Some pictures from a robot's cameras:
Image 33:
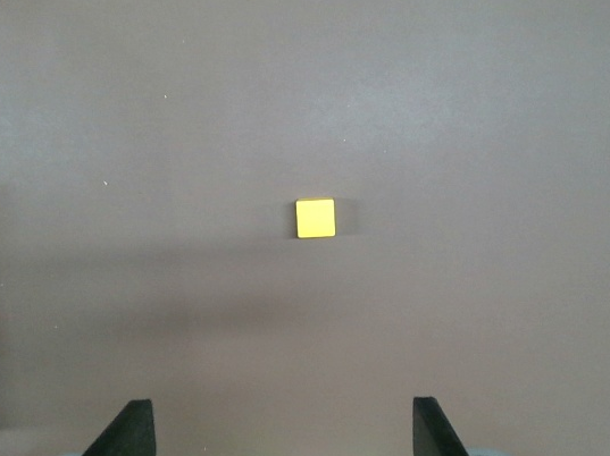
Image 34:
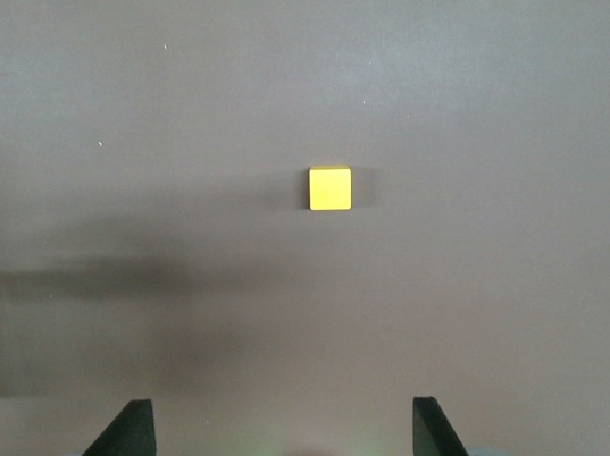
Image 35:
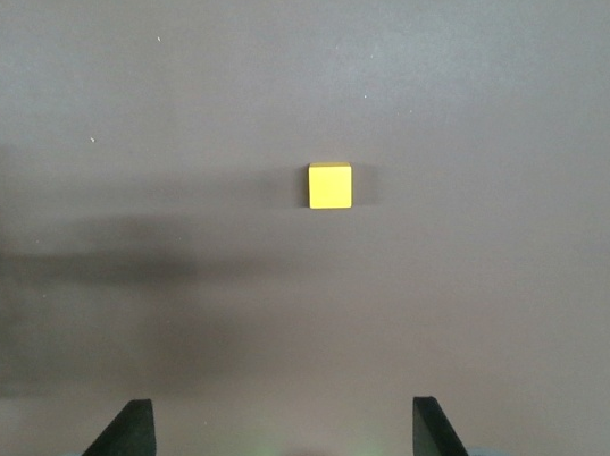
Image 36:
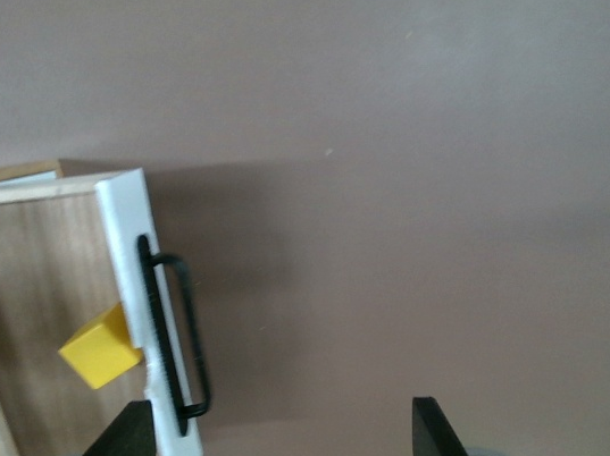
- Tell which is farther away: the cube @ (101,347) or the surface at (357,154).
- Comparing the cube @ (101,347) with the surface at (357,154), the object at greater depth is the surface at (357,154).
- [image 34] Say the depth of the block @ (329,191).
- Seen from the camera, the block @ (329,191) lies at a depth of 54.1 centimetres.
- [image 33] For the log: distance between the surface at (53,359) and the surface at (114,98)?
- A string stretched from the surface at (53,359) to the surface at (114,98) would measure 40.9 centimetres.
